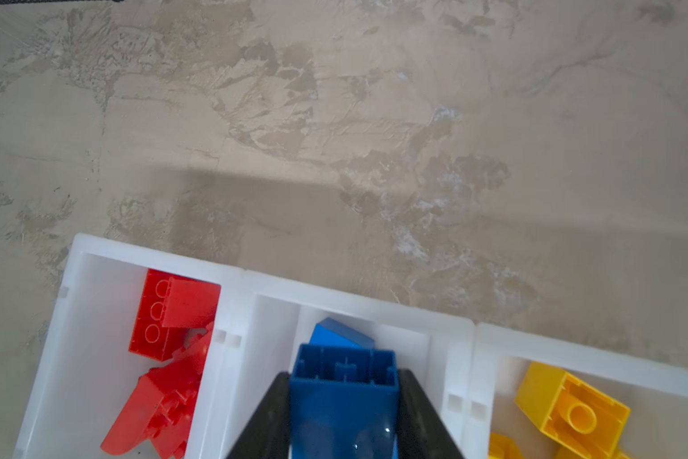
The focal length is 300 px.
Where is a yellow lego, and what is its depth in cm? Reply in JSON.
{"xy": [574, 414], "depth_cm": 16.1}
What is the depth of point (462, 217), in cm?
22.5
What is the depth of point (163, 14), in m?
0.318
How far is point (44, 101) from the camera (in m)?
0.332
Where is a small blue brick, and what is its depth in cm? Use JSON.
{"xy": [333, 334], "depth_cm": 19.5}
